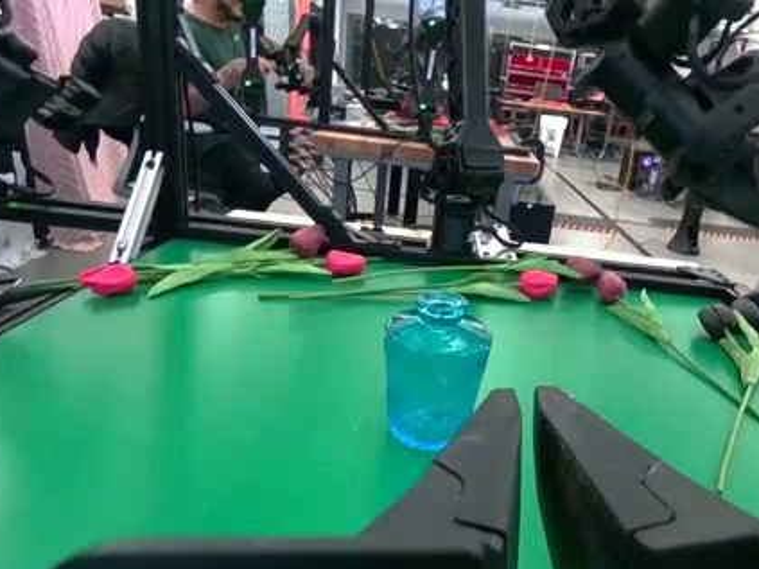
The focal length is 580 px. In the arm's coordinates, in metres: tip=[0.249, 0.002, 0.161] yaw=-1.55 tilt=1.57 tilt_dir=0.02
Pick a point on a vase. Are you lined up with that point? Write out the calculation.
Vase: at (436, 376)
Going straight down, the gripper lands: below the picture
Offset right in the picture ≈ -0.010 m
Offset up in the picture ≈ 0.229 m
Picture right, in the arm's axes = (cos(yaw), sin(yaw)) = (cos(-1.55), sin(-1.55)) = (0.021, -1.000)
Picture up, in the arm's axes = (-sin(yaw), cos(yaw)) = (1.000, 0.021)
Move = offset right × picture right + offset up × picture up = -0.010 × (0.021, -1.000) + 0.229 × (1.000, 0.021) = (0.229, 0.015) m
Goal = tip + move = (0.249, 0.002) + (0.229, 0.015) = (0.478, 0.017) m
Length of the move = √(0.229² + 0.015²) = 0.229 m
Lined up (within 0.02 m)? 0.229 ≥ 0.02, so no
